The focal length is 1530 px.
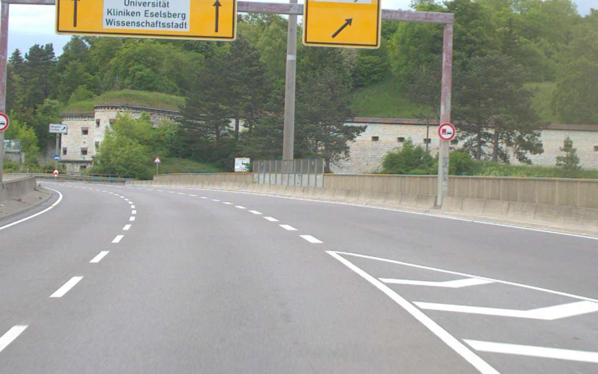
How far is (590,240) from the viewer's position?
99.0ft

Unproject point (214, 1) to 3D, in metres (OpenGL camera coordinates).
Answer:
(-2.72, 5.93, -49.06)

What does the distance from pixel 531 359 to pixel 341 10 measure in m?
38.1

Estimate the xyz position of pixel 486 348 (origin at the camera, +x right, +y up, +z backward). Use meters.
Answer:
(1.55, -1.33, -12.66)

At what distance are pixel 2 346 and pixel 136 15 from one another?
37163 mm

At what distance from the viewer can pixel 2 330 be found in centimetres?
1363

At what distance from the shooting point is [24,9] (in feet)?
160

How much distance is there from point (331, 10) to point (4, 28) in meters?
10.5

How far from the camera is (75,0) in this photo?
1915 inches

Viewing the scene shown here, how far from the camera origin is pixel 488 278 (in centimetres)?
1985

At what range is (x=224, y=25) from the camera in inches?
1934

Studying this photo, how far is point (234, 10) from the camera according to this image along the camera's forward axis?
49.1 m

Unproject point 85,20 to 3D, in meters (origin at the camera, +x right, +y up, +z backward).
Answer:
(-6.80, 5.27, -48.70)

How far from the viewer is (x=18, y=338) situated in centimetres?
1296

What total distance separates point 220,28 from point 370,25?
16.0 feet

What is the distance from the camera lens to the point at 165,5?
161ft
